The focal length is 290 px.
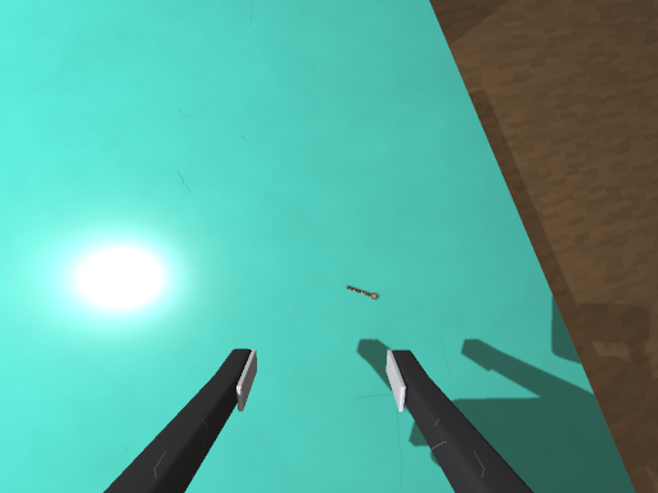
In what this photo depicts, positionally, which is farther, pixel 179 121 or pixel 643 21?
pixel 643 21

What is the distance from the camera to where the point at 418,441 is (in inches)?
8.69

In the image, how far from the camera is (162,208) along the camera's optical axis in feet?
0.748

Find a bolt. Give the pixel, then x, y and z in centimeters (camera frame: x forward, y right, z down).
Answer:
(361, 292), at (23.0, 2.6, 3.6)

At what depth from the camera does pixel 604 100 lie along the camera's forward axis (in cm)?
128.9

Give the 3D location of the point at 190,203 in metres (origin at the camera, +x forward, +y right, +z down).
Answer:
(0.231, -0.109, -0.034)

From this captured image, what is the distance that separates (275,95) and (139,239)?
16.2 cm

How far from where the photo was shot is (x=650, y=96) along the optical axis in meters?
1.319

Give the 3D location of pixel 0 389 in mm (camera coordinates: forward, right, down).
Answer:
(198, -223, 97)

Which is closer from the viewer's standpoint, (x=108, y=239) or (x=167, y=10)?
(x=108, y=239)

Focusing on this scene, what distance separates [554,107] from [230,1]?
1.499 m

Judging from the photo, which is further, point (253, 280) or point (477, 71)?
point (477, 71)

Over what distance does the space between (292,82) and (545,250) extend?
1261 mm

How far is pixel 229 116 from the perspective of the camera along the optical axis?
246 millimetres

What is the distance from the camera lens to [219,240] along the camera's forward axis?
0.750 ft

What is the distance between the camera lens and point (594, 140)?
125.0 cm

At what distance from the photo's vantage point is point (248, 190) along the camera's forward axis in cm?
23.7

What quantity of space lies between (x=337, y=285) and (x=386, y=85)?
0.187 meters
